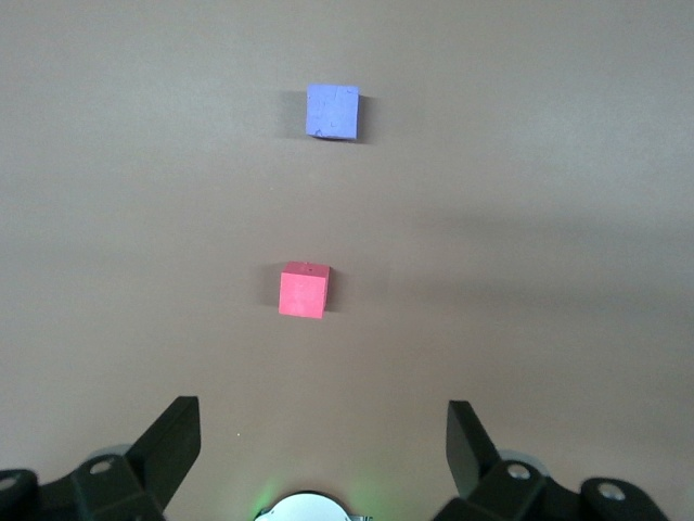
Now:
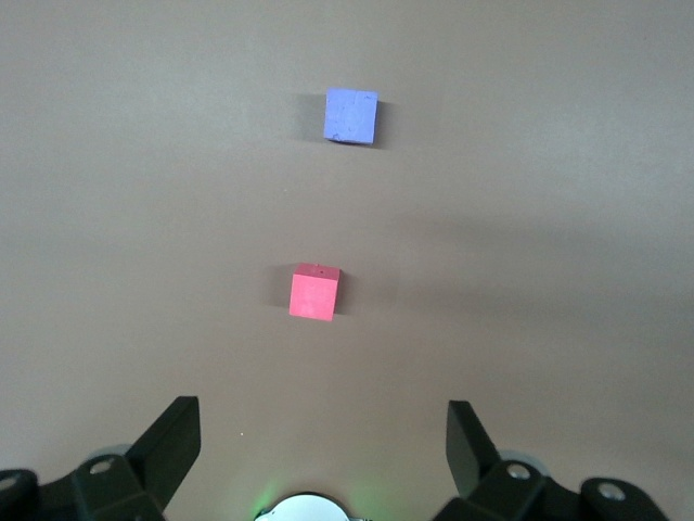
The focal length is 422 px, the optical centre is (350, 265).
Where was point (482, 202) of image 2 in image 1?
[469, 194]
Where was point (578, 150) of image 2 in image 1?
[565, 138]
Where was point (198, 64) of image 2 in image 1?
[179, 65]
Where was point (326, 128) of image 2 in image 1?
[308, 124]
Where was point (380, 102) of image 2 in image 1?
[362, 96]
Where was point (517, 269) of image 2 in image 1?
[508, 260]
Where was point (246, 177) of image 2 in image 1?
[232, 177]
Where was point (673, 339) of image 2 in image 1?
[669, 326]
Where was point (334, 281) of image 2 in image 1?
[323, 279]
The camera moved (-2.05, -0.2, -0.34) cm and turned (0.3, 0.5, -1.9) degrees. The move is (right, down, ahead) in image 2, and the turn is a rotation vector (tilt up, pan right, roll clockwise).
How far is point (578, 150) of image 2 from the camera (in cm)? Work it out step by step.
In image 1: (565, 138)
Lens distortion: small
Corrected for the turn = (565, 138) rotated by (-0.3, -0.5, 1.9) degrees = (564, 148)
Disparity in x = 564 − 578 = -14 px
Pixels from centre = 564 − 350 = 214 px
Depth = (focal length × move right − pixels from centre × move ahead) / disparity = (422 × (-2.05) − 214 × (-0.34)) / (-14) = (-865.1 − (-72.76)) / (-14) = -792.34 / (-14) = 56.6 cm
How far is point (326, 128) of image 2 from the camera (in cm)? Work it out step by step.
In image 1: (308, 124)
Lens distortion: small
Corrected for the turn = (308, 124) rotated by (-0.3, -0.5, 1.9) degrees = (309, 125)
Disparity in x = 309 − 326 = -17 px
Pixels from centre = 309 − 350 = -41 px
Depth = (focal length × move right − pixels from centre × move ahead) / disparity = (422 × (-2.05) − (-41) × (-0.34)) / (-17) = (-865.1 − 13.94) / (-17) = -879.04 / (-17) = 51.7 cm
